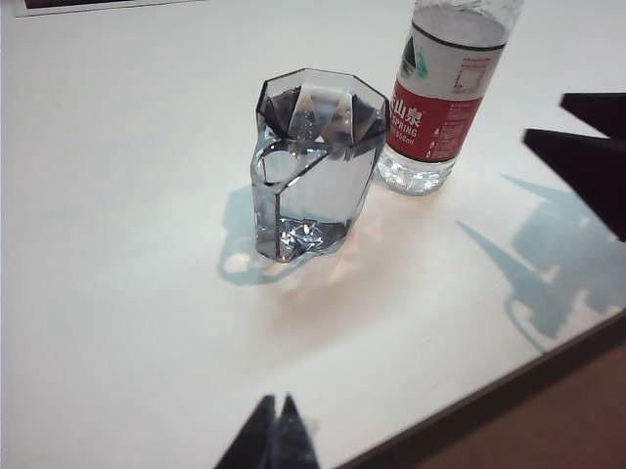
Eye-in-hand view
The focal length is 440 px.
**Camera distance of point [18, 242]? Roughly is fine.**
296 millimeters

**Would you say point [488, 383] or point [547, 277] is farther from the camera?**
Point [547, 277]

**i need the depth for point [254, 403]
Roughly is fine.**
246 millimeters

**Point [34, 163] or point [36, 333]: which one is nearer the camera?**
Point [36, 333]

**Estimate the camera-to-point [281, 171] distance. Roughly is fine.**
244 millimeters

